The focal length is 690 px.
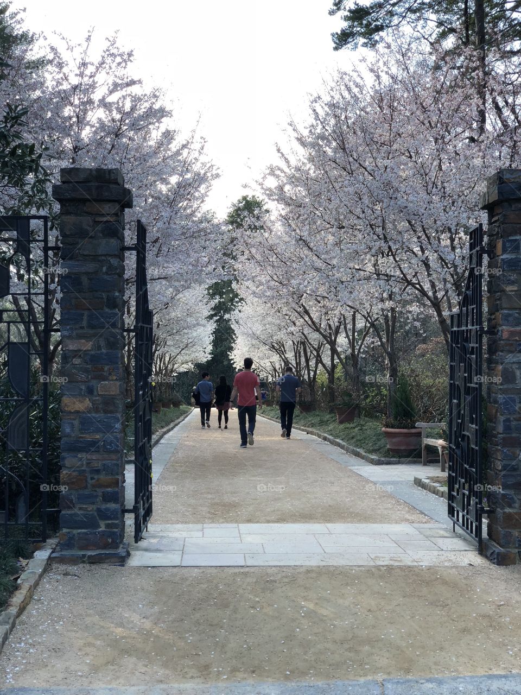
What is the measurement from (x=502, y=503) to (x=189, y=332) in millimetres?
28203

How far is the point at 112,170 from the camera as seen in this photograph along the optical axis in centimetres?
604

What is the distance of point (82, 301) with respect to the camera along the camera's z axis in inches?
238

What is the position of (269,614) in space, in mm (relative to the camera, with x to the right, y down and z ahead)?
(62, 1839, 4750)

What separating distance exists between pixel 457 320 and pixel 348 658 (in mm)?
4237

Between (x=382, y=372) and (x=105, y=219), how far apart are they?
22.6 metres

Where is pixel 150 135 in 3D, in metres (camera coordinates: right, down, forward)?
(-2.28, -4.37, 14.20)

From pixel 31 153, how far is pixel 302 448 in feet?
35.1

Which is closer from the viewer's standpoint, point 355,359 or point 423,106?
point 423,106

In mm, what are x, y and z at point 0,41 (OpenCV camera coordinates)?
(-5924, -6977, 15719)

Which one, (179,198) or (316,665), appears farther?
(179,198)

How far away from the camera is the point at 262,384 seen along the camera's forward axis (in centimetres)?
5691

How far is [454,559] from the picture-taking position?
6113mm

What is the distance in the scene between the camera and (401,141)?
41.0ft

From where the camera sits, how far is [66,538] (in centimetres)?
597

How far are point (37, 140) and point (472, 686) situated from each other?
442 inches

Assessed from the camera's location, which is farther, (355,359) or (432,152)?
(355,359)

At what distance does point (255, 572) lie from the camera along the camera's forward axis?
18.7 feet

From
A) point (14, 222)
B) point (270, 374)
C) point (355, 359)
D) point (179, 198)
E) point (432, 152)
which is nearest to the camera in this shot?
point (14, 222)

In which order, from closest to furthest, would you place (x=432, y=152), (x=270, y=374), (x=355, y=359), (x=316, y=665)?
(x=316, y=665)
(x=432, y=152)
(x=355, y=359)
(x=270, y=374)

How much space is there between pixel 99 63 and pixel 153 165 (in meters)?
2.01

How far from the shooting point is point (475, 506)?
6398mm

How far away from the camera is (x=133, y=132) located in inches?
508
